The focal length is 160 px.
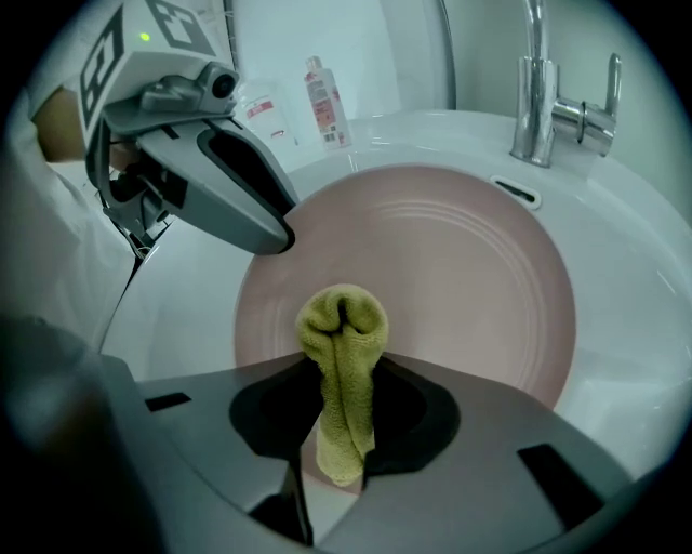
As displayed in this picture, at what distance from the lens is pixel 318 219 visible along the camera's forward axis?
0.102 meters

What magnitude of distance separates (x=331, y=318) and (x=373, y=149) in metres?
0.290

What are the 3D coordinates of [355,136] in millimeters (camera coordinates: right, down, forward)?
(20, -348, 343)

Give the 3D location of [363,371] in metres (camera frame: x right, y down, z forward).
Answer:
(0.008, 0.047, 0.073)

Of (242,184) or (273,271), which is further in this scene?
(273,271)

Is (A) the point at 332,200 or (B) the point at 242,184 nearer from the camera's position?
(B) the point at 242,184

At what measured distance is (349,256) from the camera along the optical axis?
0.109 m

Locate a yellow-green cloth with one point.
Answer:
(344,335)

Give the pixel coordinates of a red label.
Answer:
[325,104]

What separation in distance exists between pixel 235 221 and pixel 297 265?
0.050 metres

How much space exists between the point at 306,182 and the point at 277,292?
0.843ft

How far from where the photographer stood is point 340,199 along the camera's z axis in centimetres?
9.9

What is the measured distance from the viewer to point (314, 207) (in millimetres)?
99

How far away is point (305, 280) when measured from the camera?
112mm

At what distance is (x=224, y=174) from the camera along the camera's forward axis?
62 millimetres

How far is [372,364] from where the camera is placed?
7.5 centimetres

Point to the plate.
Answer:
(444, 271)

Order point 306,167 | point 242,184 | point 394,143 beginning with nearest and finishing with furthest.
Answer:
point 242,184, point 394,143, point 306,167

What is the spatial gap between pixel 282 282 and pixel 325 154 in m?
0.318

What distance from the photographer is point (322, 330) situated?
84 millimetres
